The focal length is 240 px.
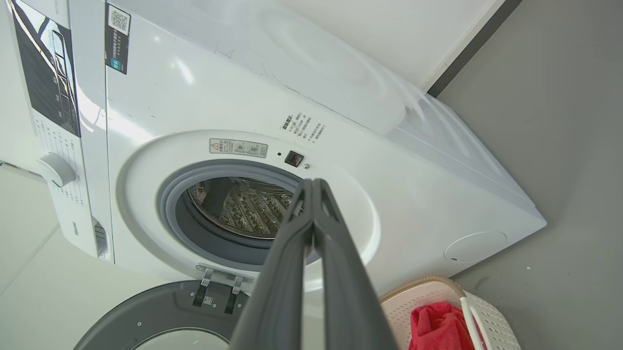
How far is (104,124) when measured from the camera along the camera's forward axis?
30.6 centimetres

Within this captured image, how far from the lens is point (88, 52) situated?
9.77 inches

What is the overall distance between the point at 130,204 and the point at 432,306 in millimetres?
628

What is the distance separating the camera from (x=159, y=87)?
0.880 feet

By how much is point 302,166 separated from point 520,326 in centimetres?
48.6

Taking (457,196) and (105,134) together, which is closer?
(105,134)

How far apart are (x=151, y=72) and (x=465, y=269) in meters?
0.653

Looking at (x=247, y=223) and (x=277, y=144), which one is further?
(x=247, y=223)

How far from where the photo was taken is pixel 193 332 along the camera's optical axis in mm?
521

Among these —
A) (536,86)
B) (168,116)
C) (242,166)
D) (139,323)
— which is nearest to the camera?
(168,116)

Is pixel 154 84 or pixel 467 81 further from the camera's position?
pixel 467 81

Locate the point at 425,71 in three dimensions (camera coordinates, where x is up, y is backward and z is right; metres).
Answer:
(0.349, -0.823, 0.401)

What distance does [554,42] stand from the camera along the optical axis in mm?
536

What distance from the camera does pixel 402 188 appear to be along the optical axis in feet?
1.170

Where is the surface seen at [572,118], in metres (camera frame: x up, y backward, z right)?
(0.107, -0.452, 0.527)

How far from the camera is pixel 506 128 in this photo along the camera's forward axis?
1.904 feet

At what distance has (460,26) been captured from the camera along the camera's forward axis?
2.369ft

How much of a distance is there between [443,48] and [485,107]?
10.02 inches

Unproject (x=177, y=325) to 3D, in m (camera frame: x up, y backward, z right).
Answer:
(-0.338, -0.511, -0.289)

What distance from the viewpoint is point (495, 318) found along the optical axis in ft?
1.318

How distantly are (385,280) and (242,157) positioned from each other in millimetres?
429

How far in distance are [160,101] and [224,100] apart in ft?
0.259

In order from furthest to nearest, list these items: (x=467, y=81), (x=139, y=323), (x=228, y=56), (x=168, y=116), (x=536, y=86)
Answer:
(x=467, y=81) → (x=536, y=86) → (x=139, y=323) → (x=168, y=116) → (x=228, y=56)
